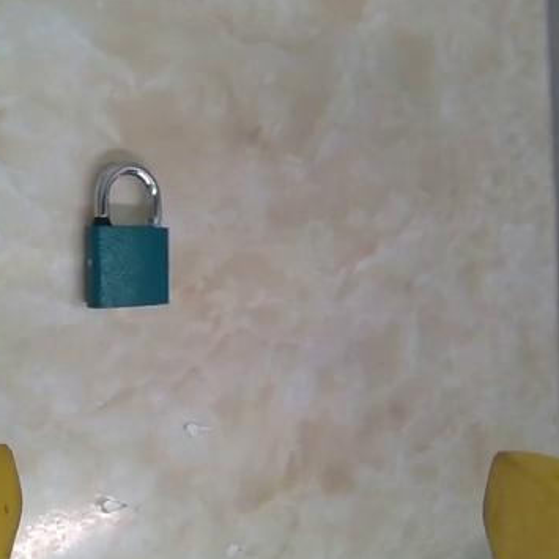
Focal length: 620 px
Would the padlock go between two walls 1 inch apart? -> no
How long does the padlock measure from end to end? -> Maybe 2.4 inches.
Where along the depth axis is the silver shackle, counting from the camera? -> I'd estimate 10.6 inches.
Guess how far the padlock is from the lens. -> It's about 10.3 inches away.
